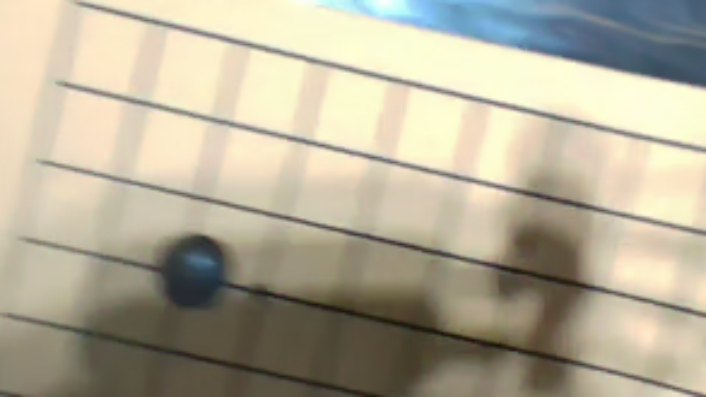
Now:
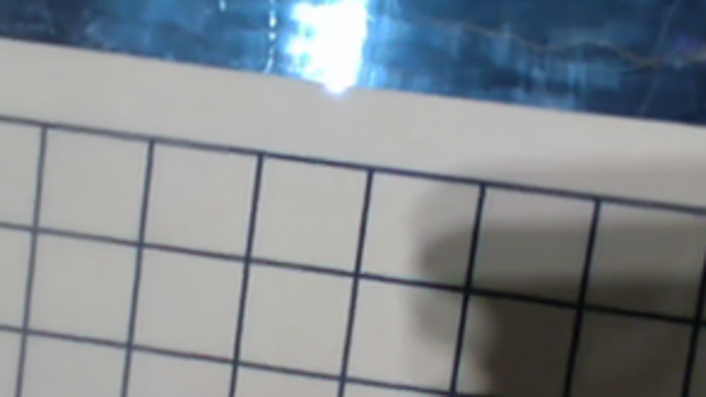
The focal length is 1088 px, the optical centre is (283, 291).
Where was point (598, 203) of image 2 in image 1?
out of view
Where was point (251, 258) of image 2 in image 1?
out of view
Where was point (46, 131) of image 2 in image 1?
out of view
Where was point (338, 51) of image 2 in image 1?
out of view
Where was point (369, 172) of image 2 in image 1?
out of view
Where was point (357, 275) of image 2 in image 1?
out of view
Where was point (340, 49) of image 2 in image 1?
out of view
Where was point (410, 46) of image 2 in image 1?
out of view
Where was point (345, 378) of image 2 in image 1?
out of view
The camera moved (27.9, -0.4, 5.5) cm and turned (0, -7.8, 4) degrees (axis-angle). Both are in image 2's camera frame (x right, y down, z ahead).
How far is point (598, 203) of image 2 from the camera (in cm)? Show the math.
Match in image 1: out of view, so can't triangulate
Estimated depth ≈ 22.7 cm
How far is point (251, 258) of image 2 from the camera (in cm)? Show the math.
Match in image 1: out of view, so can't triangulate
Estimated depth ≈ 23.4 cm
